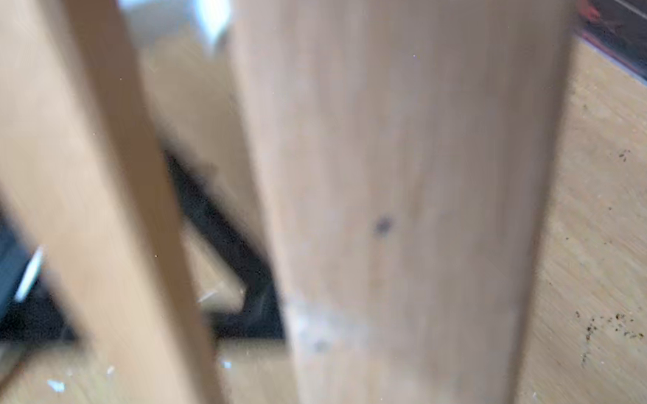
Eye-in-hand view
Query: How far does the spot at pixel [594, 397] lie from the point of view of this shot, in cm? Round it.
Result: 30 centimeters
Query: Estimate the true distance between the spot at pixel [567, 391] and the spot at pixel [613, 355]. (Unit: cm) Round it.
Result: 4 centimeters
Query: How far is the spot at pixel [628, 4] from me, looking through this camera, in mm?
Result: 447 millimeters
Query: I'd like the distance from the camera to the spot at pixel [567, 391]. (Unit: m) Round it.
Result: 0.30 meters
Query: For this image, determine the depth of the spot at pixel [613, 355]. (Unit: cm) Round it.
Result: 31 centimeters
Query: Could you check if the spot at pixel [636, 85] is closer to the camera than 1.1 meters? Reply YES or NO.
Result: YES
